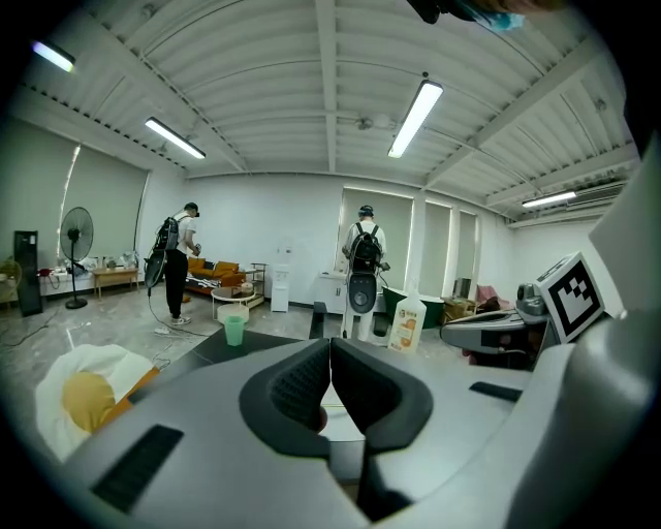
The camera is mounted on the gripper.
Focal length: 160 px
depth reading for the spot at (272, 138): 228 cm
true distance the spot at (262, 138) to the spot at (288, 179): 106 cm
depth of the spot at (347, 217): 334 cm
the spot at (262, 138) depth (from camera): 227 cm
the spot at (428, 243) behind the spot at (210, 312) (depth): 117 cm
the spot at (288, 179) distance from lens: 323 cm
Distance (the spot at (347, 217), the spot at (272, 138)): 215 cm
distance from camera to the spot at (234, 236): 321 cm
